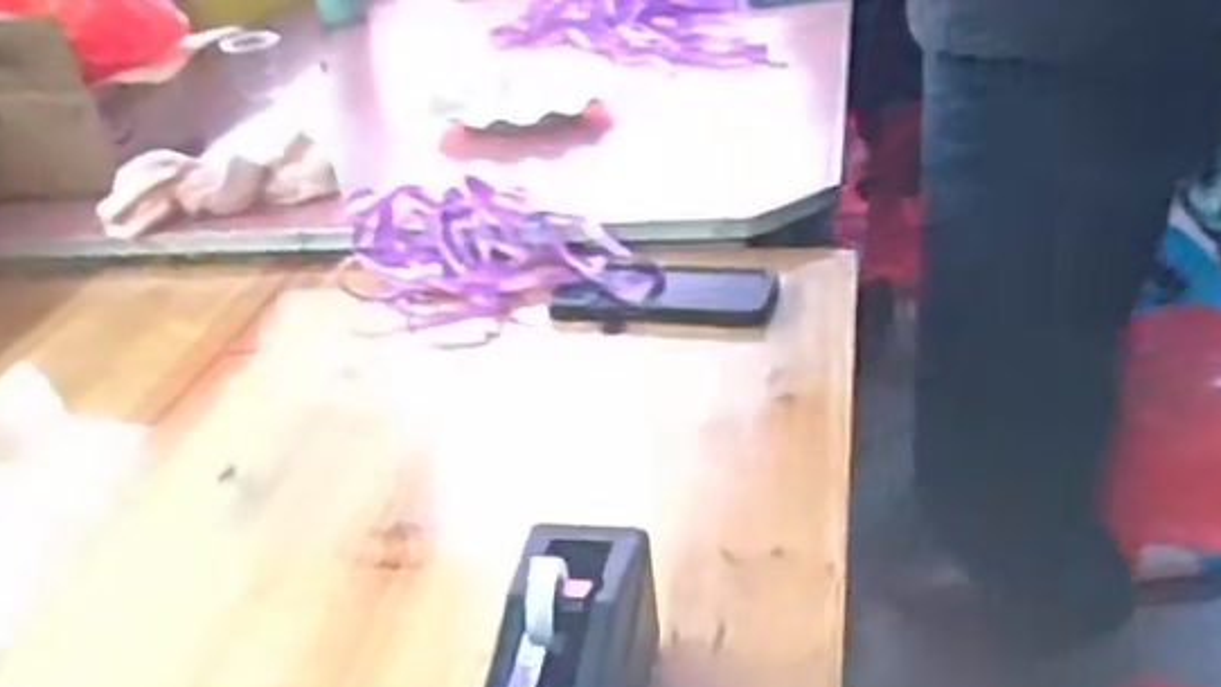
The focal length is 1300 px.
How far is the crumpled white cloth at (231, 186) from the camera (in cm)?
116.8
